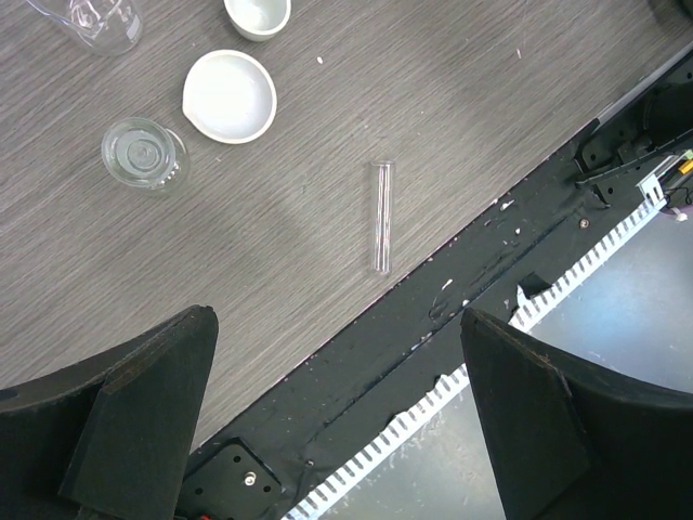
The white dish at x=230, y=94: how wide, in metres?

Close to 0.07 metres.

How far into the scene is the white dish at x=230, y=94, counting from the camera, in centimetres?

Depth: 31 centimetres.

